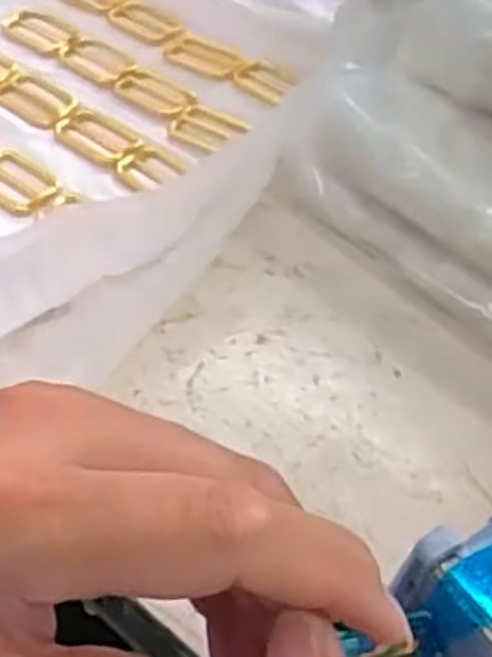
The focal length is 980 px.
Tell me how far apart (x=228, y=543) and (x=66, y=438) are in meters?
0.042

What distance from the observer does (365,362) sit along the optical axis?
16.95 inches

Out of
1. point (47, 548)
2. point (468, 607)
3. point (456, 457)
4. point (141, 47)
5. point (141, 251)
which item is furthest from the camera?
point (141, 47)

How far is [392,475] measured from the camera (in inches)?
15.52

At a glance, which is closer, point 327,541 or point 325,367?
point 327,541

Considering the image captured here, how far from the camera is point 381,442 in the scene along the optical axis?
40.3 centimetres

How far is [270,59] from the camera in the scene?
556 mm

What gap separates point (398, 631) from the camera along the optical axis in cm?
22.6

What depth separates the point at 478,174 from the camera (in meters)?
0.417

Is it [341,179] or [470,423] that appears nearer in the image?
[470,423]

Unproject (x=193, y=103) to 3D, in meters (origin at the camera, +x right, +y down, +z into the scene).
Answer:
(-0.029, -0.124, 0.540)

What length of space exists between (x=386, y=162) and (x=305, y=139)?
4.4 centimetres

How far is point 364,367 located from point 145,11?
11.49 inches

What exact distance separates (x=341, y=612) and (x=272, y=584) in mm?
19

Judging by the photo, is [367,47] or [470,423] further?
[367,47]

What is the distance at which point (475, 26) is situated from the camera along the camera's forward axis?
0.420 meters

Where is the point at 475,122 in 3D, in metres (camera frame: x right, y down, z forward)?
(0.104, -0.093, 0.443)

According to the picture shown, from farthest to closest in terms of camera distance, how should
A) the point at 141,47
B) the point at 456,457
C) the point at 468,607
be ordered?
the point at 141,47
the point at 456,457
the point at 468,607

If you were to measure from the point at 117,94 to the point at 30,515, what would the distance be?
389 millimetres

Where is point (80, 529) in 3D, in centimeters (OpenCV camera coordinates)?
(-3.4, 4.1, 19.8)

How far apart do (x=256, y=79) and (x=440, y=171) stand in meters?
0.175

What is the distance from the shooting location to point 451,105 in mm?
446

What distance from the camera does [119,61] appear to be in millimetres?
562
